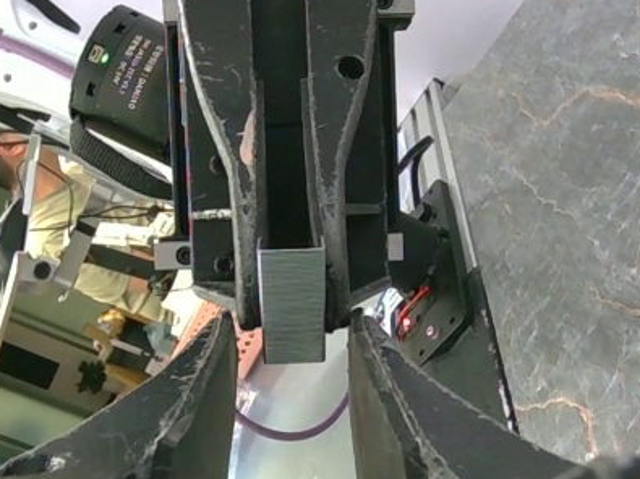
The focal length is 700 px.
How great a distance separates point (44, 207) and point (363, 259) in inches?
31.56

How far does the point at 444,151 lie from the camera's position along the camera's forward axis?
703 millimetres

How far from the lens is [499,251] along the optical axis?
53.0 cm

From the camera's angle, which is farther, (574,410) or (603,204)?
(603,204)

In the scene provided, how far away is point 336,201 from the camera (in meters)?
0.154

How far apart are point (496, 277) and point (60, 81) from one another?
325 mm

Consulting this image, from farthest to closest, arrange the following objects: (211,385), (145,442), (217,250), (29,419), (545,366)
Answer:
(29,419), (545,366), (217,250), (211,385), (145,442)

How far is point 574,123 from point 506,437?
1.555 ft

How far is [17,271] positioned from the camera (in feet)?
2.613

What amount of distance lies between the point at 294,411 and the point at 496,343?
1.140 ft

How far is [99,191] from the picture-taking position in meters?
0.927

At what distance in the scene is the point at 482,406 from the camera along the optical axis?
0.461 metres

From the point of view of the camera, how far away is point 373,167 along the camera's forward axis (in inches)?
8.40

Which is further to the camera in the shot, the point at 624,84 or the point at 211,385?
the point at 624,84

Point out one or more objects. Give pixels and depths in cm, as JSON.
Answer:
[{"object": "black motor", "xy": [125, 62], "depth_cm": 28.4}]

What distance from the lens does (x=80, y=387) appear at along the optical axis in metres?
5.265

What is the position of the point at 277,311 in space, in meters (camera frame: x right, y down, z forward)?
(-0.008, 0.014, 0.134)

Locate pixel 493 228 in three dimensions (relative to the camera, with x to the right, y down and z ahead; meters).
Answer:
(0.136, -0.008, 0.556)
